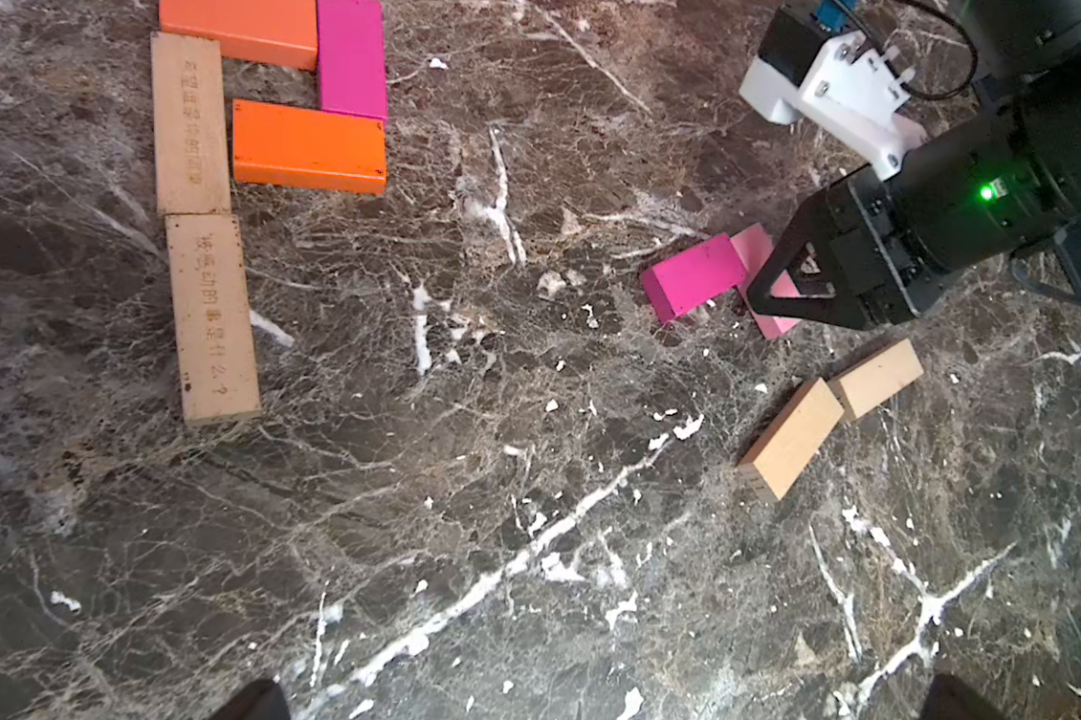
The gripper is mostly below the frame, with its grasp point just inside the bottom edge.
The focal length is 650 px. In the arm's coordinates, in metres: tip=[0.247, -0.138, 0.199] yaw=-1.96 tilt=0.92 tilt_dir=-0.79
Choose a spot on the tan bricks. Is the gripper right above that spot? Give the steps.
Tan bricks: pixel (188, 121)
Spot straight below the gripper: (383, 643)
Error right in the image ~ -0.097 m
Error up in the image ~ 0.183 m
Image right, in the arm's axes = (cos(yaw), sin(yaw)) = (cos(-1.96), sin(-1.96)) = (-0.379, -0.925)
Image up, in the arm's axes = (-sin(yaw), cos(yaw)) = (0.925, -0.379)
Move = error right * image right + error up * image up = -0.097 * (-0.379, -0.925) + 0.183 * (0.925, -0.379) = (0.206, 0.020) m
Target = tip + move = (0.247, -0.138) + (0.206, 0.020) = (0.453, -0.118) m
Distance to move = sqrt(0.206**2 + 0.020**2) = 0.207 m
Lined up (within 0.02 m)? 0.207 >= 0.02, so no
